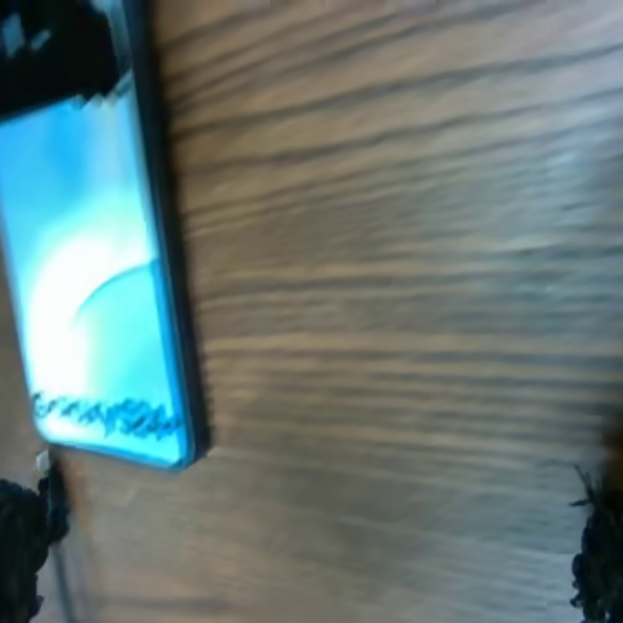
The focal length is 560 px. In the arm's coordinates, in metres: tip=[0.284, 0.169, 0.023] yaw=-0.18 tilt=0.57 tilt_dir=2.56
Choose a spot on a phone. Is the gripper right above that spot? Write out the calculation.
Phone: at (92, 276)
Going straight down, the gripper lands at: (399, 441)
Gap right in the picture ≈ -0.093 m
Gap up in the picture ≈ 0.030 m
Picture right, in the arm's axes = (cos(yaw), sin(yaw)) = (cos(-0.18), sin(-0.18)) = (0.984, -0.179)
Picture up, in the arm's axes = (-sin(yaw), cos(yaw)) = (0.179, 0.984)
Move = gap right × picture right + gap up × picture up = -0.093 × (0.984, -0.179) + 0.030 × (0.179, 0.984) = (-0.086, 0.046) m
New position = tip + move = (0.284, 0.169) + (-0.086, 0.046) = (0.198, 0.215) m
Length of the move = √((-0.086)² + 0.046²) = 0.098 m
Lined up (within 0.02 m)? 0.098 ≥ 0.02, so no
